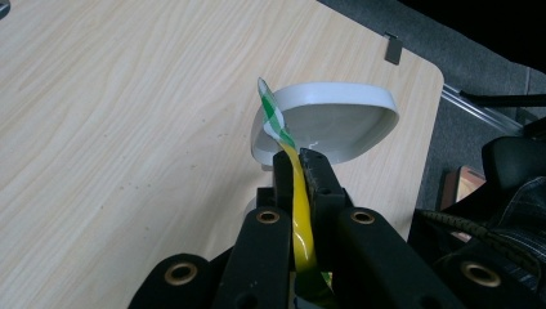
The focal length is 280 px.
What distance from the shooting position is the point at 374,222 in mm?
69

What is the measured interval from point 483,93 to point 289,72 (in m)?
1.466

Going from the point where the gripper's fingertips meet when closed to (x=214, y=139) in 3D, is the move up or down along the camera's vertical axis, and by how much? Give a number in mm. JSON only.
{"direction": "up", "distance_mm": 23}

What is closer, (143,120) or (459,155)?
(143,120)

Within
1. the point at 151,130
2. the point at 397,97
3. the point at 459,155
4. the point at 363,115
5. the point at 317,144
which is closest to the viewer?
the point at 363,115

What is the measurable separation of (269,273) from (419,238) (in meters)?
0.453

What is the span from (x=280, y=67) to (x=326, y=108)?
0.222 metres

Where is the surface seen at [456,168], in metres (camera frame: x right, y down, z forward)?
(0.778, 0.057, 1.179)

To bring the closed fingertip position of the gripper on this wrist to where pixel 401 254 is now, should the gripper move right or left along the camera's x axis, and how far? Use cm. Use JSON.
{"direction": "right", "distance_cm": 1.7}

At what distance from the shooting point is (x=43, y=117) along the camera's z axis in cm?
26.8

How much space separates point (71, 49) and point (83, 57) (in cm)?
1.5

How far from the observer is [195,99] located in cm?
30.8

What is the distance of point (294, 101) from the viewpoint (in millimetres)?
121

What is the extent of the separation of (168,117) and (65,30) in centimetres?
15.4

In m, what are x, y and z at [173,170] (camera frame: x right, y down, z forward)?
(-0.099, 0.016, 0.276)

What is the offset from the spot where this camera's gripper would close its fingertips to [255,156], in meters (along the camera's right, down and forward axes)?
(-0.020, -0.006, 0.057)

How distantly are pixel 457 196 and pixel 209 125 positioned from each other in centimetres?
107.8

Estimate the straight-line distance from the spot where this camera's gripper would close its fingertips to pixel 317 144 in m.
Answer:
0.067

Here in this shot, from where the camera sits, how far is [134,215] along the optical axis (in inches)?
10.01

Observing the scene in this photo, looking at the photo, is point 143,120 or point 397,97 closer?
point 143,120

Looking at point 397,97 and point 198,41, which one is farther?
point 397,97

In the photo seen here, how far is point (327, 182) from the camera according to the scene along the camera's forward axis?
8.8 centimetres

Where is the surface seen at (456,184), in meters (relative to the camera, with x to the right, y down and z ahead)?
(0.705, 0.116, 1.069)

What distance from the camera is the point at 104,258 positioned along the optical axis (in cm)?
23.8

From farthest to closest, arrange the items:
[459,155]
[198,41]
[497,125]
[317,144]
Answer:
[497,125]
[459,155]
[198,41]
[317,144]

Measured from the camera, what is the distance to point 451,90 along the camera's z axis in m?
1.295

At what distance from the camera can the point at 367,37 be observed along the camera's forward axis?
0.397m
